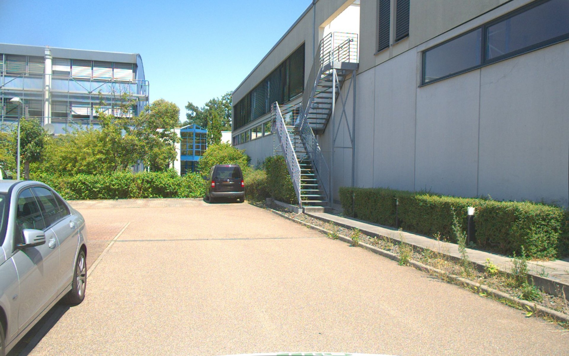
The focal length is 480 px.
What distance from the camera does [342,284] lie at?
6.86 metres

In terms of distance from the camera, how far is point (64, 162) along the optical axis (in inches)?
1050

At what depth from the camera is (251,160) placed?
1399 inches

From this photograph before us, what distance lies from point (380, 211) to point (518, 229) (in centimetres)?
540

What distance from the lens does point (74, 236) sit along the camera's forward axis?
5302 mm

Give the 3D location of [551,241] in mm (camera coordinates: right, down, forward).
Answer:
(4257, 1032, 7779)

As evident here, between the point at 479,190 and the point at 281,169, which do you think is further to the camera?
the point at 281,169

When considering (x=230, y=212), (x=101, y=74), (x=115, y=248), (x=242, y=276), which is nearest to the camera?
(x=242, y=276)

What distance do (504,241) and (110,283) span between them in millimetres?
6543

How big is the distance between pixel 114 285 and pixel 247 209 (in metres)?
13.6

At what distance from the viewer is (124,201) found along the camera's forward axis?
24965 millimetres

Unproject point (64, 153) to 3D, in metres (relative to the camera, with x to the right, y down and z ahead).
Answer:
(-12.55, -1.13, 26.67)

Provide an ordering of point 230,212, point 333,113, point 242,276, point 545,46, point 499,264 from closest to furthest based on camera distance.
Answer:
point 499,264 → point 242,276 → point 545,46 → point 230,212 → point 333,113

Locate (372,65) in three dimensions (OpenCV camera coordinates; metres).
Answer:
(2.92, -3.65, 16.70)

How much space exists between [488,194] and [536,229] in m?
2.99

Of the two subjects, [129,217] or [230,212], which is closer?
[129,217]

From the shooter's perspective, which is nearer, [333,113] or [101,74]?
[333,113]

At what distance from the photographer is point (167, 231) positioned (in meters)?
13.0

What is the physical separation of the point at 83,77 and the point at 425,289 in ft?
118

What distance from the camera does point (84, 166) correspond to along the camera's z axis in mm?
26438

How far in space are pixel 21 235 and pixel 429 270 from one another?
237 inches

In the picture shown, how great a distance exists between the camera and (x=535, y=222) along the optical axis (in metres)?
7.83

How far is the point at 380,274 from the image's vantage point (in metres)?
7.56
